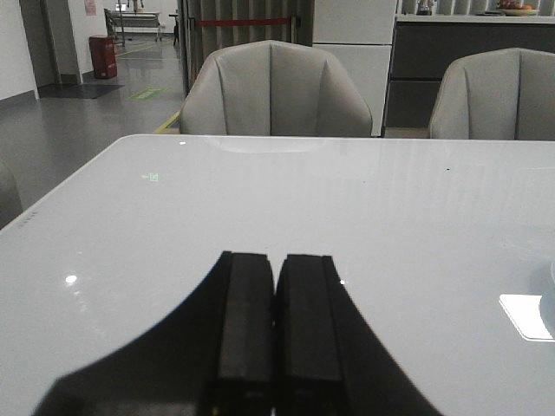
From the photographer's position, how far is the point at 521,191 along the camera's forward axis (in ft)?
2.114

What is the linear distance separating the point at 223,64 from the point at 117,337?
89.2 cm

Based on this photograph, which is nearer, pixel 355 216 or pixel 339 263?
pixel 339 263

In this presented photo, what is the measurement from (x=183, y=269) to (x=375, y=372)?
0.395 meters

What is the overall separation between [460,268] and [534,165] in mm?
414

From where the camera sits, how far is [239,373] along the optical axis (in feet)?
0.239

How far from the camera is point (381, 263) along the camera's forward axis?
46.1 cm

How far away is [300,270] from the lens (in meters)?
0.105

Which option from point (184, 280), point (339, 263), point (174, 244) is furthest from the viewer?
point (174, 244)

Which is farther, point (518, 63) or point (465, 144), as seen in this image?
point (518, 63)

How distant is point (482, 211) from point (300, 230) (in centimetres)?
25.6

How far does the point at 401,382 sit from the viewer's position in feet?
0.232

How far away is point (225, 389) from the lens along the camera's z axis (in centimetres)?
7.2

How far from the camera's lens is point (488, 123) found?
1051 millimetres

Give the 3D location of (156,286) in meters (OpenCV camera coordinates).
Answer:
(-0.120, 0.096, 0.421)

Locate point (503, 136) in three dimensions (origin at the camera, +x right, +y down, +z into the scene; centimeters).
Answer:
(55.7, -12.9, 106.0)

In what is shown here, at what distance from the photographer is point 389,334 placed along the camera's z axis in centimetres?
36.3

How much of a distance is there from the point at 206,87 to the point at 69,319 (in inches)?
31.67

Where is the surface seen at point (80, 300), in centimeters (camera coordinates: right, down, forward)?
(-18.5, 10.4, 40.0)

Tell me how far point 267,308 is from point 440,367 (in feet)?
0.966

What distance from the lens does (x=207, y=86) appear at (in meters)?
1.092

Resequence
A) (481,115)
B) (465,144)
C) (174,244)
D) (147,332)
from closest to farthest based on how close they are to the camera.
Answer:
(147,332) < (174,244) < (465,144) < (481,115)
